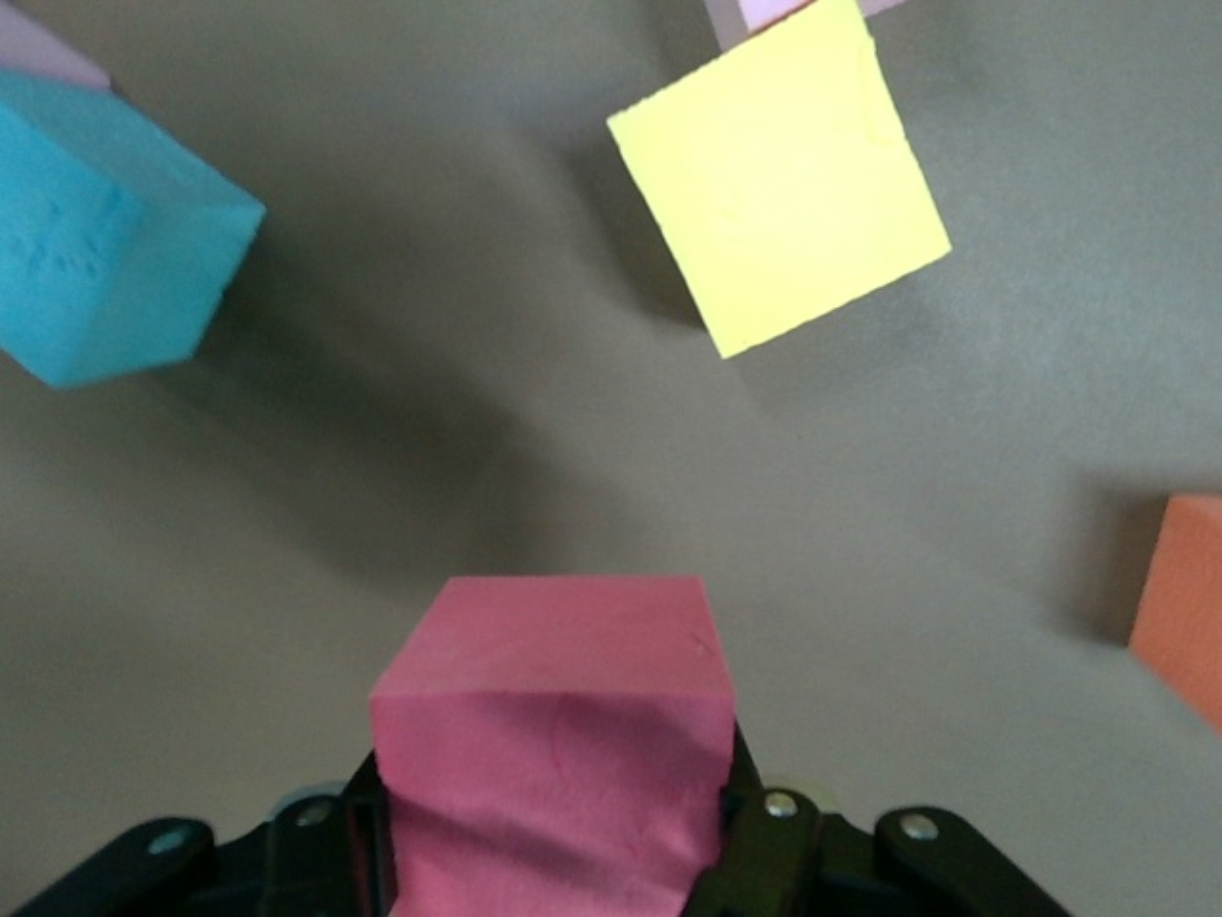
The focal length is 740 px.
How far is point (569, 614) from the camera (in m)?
0.143
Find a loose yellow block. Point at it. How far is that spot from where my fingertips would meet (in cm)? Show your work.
Where the fingertips would meet: at (566, 731), depth ≈ 16.4 cm
Loose yellow block: at (779, 201), depth ≈ 17.0 cm
Ahead = object depth - fingertip depth = 17.0 - 16.4 = 0.6 cm
Right of the fingertips ≈ 4.9 cm
Down from the fingertips ≈ -12.0 cm
Straight-line distance = sqrt(ahead^2 + right^2 + down^2) = sqrt(0.6^2 + 4.9^2 + (-12.0)^2) = 13.0 cm
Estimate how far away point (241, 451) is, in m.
0.263
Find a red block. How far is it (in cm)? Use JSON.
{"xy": [554, 747], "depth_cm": 11.1}
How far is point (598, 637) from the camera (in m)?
0.132
